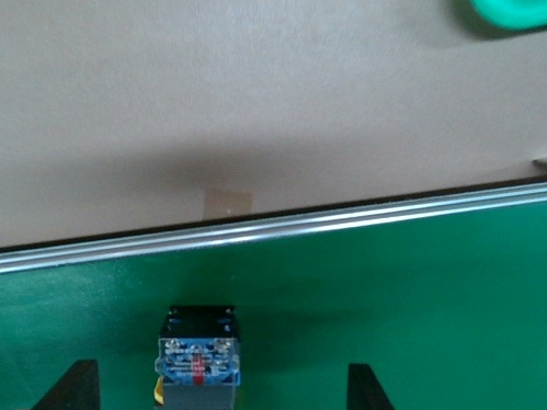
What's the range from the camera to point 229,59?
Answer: roughly 24.4 centimetres
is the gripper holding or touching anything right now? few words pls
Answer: nothing, fingers are open
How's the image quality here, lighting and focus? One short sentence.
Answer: The image is a bit soft and grainy, with dim, uneven lighting and soft shadows.
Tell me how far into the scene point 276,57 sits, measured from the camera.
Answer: roughly 24.5 centimetres
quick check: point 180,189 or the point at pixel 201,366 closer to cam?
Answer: the point at pixel 201,366
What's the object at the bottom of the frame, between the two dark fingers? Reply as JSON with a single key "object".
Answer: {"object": "small black and blue electronic module with a clear cover and a red part in the middle"}
